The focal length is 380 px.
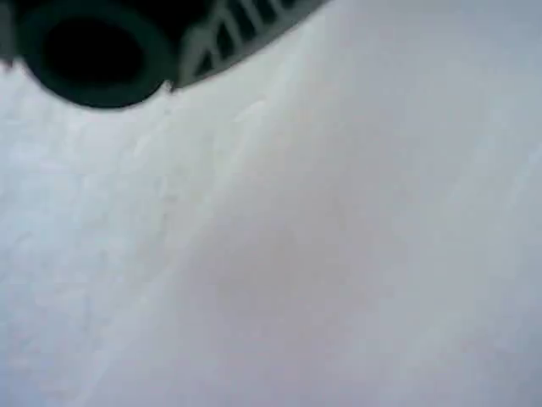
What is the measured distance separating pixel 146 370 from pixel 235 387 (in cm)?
5.8

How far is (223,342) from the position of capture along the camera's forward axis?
0.812 ft

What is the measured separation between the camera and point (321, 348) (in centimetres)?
24.7

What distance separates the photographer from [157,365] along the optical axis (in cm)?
24.5

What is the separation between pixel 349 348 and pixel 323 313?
0.089 feet

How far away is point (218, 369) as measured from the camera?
245 mm

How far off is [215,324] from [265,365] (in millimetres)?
41

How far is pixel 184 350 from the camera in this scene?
24.7 centimetres

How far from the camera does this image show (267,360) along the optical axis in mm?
246

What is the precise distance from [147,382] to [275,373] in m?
0.081

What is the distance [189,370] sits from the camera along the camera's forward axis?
0.245 metres

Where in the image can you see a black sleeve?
(94, 54)

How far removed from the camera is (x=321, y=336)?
24.9cm

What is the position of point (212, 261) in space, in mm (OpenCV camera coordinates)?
(-45, 39, 257)

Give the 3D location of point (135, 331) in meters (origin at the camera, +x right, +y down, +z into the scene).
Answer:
(-0.094, 0.082, 0.249)
